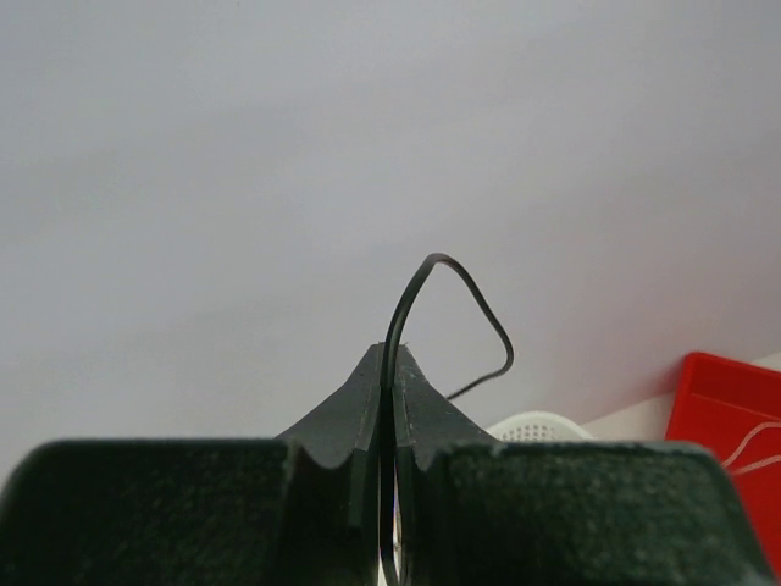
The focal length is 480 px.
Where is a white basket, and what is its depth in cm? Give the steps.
Pixel: (532, 426)
Edges: (492, 426), (579, 426)
Size in the image = 579 - 492 = 87 px
Real size: about 11.5 cm
Depth = focal length * real size / size in the image = 480 * 11.5 / 87 = 63.4 cm
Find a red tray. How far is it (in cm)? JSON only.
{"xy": [727, 399], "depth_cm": 70.6}
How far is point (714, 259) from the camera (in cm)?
60.2
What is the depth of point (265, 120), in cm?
36.6
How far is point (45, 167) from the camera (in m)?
0.343
